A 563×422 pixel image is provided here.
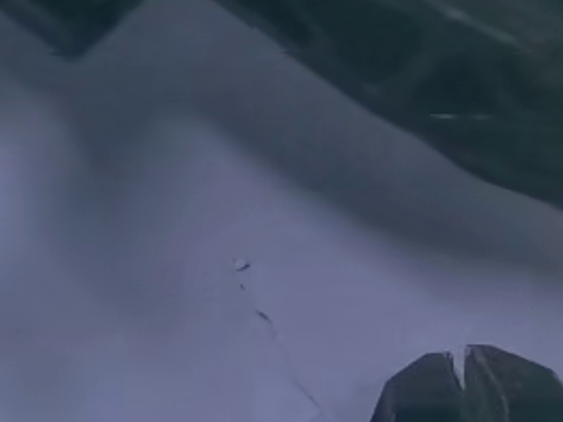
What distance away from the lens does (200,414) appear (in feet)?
0.309

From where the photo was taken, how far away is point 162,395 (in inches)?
3.77

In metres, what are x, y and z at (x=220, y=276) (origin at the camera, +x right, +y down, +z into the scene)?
(-0.007, 0.008, 0.106)

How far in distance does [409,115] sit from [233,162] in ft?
0.120

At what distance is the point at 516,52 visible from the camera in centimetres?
7.3

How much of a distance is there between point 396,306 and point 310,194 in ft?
0.064

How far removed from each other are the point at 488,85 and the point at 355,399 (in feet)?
0.133

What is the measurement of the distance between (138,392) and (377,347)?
0.093 ft

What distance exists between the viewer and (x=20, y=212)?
0.364 feet

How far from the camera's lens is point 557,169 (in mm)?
82

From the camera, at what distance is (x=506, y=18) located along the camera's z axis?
0.236ft

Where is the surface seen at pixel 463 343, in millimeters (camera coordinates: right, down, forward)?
(23, 16, 102)

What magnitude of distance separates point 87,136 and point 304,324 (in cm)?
3.9

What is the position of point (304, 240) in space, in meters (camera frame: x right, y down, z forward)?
(0.003, 0.004, 0.110)

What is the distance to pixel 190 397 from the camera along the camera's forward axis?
96 mm

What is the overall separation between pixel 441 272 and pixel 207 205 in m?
0.032

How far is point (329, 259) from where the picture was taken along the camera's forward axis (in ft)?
0.354

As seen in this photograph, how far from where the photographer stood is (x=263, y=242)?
10.9cm
